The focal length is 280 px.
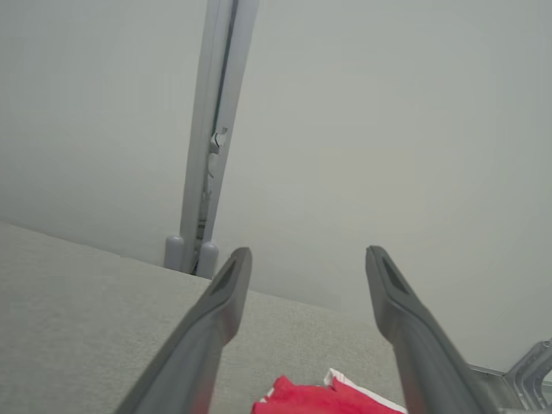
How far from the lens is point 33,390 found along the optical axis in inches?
8.67

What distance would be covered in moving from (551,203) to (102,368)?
0.74m

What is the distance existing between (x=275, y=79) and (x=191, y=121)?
16.3 centimetres

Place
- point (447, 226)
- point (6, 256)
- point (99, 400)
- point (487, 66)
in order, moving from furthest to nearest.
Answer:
point (447, 226) → point (487, 66) → point (6, 256) → point (99, 400)

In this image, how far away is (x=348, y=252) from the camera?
0.60 metres

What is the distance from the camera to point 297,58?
48.1 centimetres

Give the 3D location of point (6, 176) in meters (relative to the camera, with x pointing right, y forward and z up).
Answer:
(-0.562, 0.636, 0.062)

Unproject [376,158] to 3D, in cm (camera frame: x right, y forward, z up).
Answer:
(18.8, 52.5, 9.1)

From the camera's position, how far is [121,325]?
0.30 m

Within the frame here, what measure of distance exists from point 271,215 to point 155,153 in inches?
9.73

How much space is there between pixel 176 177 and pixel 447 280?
60.8cm

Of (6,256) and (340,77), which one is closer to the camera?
(6,256)

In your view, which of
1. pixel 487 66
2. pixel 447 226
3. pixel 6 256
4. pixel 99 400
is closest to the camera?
pixel 99 400

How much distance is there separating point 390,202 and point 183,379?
55.0 centimetres

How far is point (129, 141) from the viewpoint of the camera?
0.57m

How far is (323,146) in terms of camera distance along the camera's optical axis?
0.53 metres

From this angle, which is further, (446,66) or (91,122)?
(91,122)

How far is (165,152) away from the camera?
0.56m

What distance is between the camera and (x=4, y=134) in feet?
1.98

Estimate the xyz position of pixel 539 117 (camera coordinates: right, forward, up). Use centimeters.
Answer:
(45.4, 45.0, 15.7)

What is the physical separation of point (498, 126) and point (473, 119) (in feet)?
0.15

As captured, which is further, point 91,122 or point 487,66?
point 91,122

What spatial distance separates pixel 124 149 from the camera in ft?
1.91
